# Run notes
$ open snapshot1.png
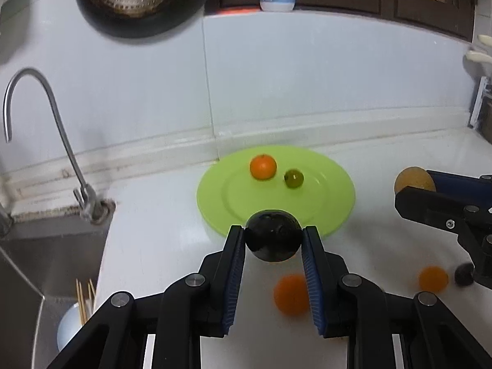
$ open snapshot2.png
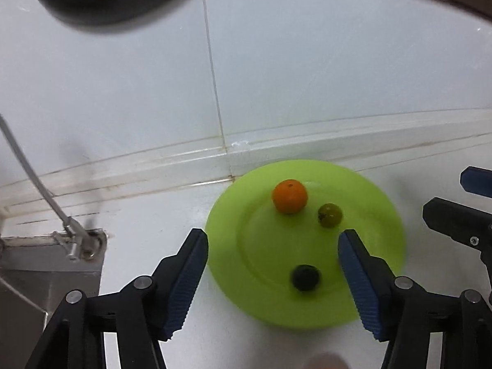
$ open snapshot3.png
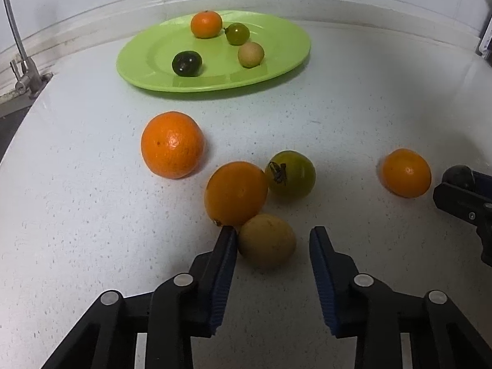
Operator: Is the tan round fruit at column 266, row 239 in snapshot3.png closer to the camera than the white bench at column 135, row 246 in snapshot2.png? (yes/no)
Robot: Yes
